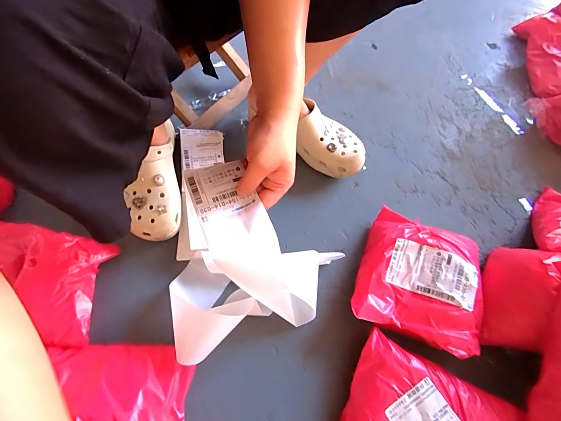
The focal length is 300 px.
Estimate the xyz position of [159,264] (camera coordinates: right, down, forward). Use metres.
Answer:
(-0.204, 0.091, 0.500)

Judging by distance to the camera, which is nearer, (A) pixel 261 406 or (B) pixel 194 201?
(B) pixel 194 201

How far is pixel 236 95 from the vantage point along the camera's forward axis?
0.647m

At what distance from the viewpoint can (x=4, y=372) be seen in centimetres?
21.5

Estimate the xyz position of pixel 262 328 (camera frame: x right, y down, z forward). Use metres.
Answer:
(-0.028, 0.182, 0.457)

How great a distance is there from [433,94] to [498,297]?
51.3 cm

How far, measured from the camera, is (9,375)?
21.6cm

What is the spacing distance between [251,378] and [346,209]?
0.332 metres

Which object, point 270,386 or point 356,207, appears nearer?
point 270,386

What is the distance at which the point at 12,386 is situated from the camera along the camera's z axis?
8.39 inches

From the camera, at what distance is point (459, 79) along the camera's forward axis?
2.525ft

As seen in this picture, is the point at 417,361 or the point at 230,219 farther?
the point at 417,361

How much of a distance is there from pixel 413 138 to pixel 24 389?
0.723 m

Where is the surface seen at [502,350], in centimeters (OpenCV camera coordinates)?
(33.9, 21.3, 45.1)

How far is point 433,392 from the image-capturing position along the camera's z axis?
384mm

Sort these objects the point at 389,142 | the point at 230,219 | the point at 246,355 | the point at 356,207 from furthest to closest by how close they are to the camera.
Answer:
the point at 389,142
the point at 356,207
the point at 246,355
the point at 230,219

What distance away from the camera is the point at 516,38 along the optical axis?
0.845m

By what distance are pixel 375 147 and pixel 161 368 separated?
56.8cm

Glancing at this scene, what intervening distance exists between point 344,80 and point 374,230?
1.365 feet

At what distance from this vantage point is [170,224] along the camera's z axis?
0.486 m

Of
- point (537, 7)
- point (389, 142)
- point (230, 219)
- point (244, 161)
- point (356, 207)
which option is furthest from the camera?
point (537, 7)

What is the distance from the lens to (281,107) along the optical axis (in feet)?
1.066

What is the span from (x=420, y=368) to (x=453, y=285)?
128mm
